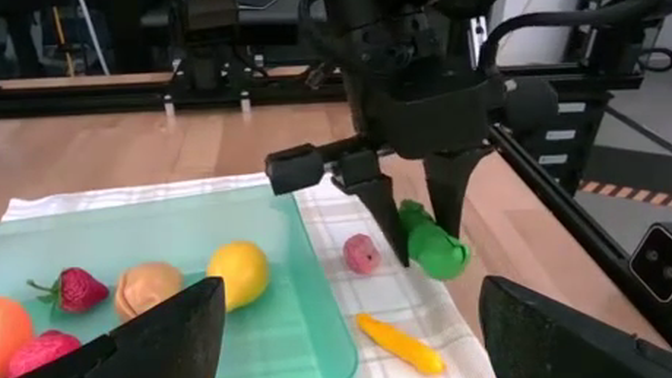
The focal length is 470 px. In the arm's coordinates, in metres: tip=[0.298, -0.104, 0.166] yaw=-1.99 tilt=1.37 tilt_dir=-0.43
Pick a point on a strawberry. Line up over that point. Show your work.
Strawberry: pixel (78, 291)
Where the gripper would land: below the image
Offset right in the image ≈ -0.169 m
Offset up in the image ≈ 0.172 m
Image right, in the arm's axes = (cos(yaw), sin(yaw)) = (cos(-1.99), sin(-1.99)) = (-0.407, -0.913)
Image up, in the arm's axes = (-sin(yaw), cos(yaw)) = (0.913, -0.407)
Move = offset right · image right + offset up · image up = -0.169 · (-0.407, -0.913) + 0.172 · (0.913, -0.407) = (0.226, 0.084) m
New position = tip + move = (0.298, -0.104) + (0.226, 0.084) = (0.524, -0.020) m
Length of the move = √(0.226² + 0.084²) = 0.241 m
Lined up before the move (within 0.02 m)? 0.241 ≥ 0.02, so no
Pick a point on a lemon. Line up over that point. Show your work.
Lemon: pixel (240, 272)
Where the gripper would land: below the image
Offset right in the image ≈ -0.054 m
Offset up in the image ≈ 0.176 m
Image right, in the arm's axes = (cos(yaw), sin(yaw)) = (cos(-1.99), sin(-1.99)) = (-0.407, -0.913)
Image up, in the arm's axes = (-sin(yaw), cos(yaw)) = (0.913, -0.407)
Move = offset right · image right + offset up · image up = -0.054 · (-0.407, -0.913) + 0.176 · (0.913, -0.407) = (0.183, -0.022) m
New position = tip + move = (0.298, -0.104) + (0.183, -0.022) = (0.481, -0.126) m
Length of the move = √(0.183² + (-0.022)²) = 0.184 m
Lined up before the move (within 0.02 m)? 0.184 ≥ 0.02, so no
